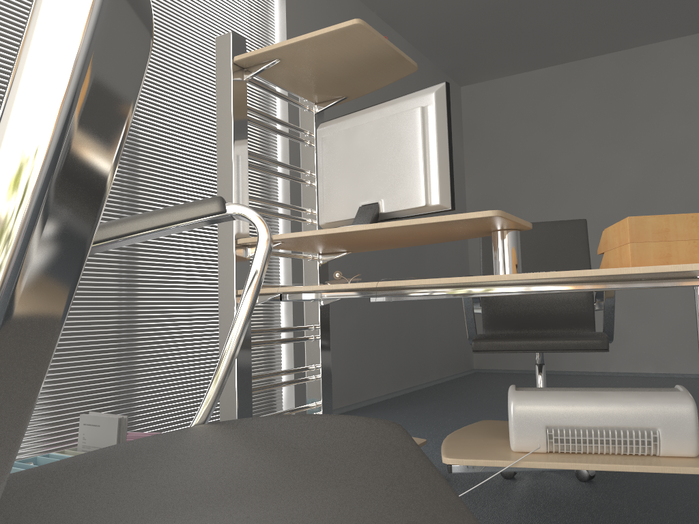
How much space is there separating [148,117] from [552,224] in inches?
76.7

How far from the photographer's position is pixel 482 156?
20.5 ft

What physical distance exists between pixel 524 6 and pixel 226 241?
152 inches

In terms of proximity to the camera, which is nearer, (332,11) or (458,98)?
(332,11)

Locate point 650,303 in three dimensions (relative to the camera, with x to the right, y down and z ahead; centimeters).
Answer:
(267, 37, 538)

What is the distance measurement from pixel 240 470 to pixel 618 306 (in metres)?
5.70

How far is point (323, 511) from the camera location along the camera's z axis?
1.07 feet

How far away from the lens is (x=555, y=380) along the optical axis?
208 inches

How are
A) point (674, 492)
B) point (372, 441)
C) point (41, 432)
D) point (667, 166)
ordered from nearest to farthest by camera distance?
point (372, 441), point (674, 492), point (41, 432), point (667, 166)

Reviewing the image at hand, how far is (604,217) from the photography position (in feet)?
18.4

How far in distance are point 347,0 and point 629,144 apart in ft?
9.63

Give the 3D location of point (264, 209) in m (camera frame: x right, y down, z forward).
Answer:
(-0.49, -0.31, 3.52)

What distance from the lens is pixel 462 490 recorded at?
2.18 metres

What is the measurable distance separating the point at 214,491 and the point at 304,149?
207 centimetres

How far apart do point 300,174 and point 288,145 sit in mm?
191

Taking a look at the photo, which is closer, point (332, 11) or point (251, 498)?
point (251, 498)

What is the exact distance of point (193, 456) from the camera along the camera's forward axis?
1.56ft

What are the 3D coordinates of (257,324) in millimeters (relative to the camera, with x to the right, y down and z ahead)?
(-518, 350, 3390)

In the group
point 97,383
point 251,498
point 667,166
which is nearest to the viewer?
point 251,498

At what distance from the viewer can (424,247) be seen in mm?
5302

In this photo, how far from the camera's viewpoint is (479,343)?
2.29 m

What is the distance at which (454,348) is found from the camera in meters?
5.76
